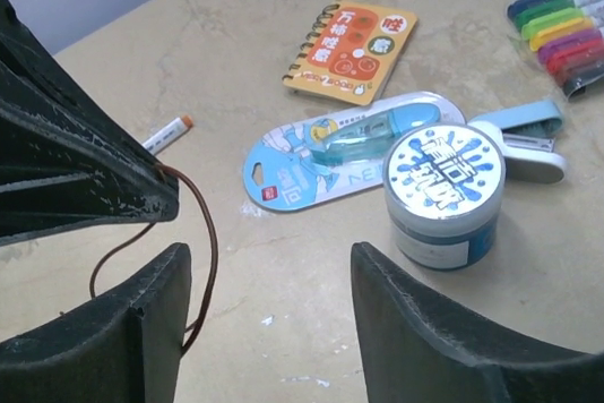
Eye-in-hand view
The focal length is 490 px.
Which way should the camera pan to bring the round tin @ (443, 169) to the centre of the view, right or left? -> Right
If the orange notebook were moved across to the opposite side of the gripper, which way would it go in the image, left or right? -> Left
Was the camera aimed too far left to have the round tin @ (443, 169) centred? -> Yes
